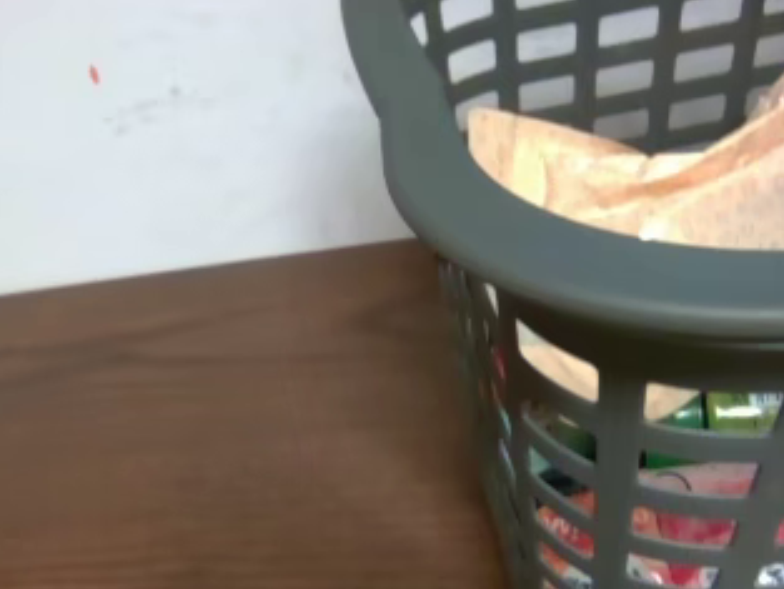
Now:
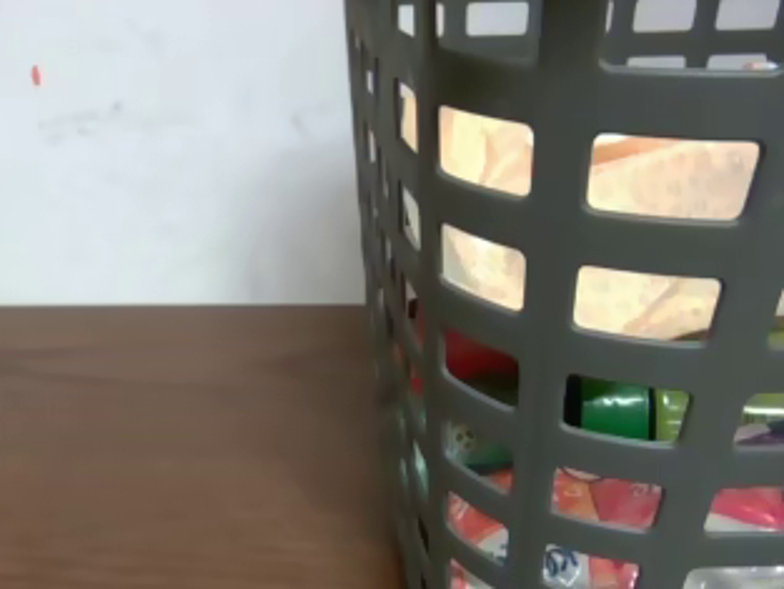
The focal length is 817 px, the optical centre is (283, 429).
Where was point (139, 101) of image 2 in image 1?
[194, 82]
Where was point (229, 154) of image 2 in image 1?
[287, 117]
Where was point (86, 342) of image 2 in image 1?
[182, 315]
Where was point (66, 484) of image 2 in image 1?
[202, 478]
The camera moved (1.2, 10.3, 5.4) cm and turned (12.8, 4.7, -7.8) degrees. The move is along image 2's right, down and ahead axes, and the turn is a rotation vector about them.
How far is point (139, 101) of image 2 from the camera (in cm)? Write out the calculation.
Same point in image 1: (194, 82)
Lens distortion: small
Without the rotation = (194, 82) rotated by (-12.8, -4.7, 7.8) degrees = (167, 267)
Parallax in y = 267 - 101 = 166 px
Pixels from centre = 267 - 429 = -162 px
Depth = (focal length * move down - pixels from centre * move ahead) / parallax = (817 * 10.3 - (-162) * 5.4) / 166 = (8415.1 - (-874.8)) / 166 = 9289.9 / 166 = 56.0 cm
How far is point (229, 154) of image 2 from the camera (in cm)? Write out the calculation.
Same point in image 1: (287, 117)
Lens distortion: small
Without the rotation = (287, 117) rotated by (-12.8, -4.7, 7.8) degrees = (249, 311)
Parallax in y = 311 - 154 = 157 px
Pixels from centre = 311 - 429 = -118 px
Depth = (focal length * move down - pixels from centre * move ahead) / parallax = (817 * 10.3 - (-118) * 5.4) / 157 = (8415.1 - (-637.2)) / 157 = 9052.3 / 157 = 57.7 cm
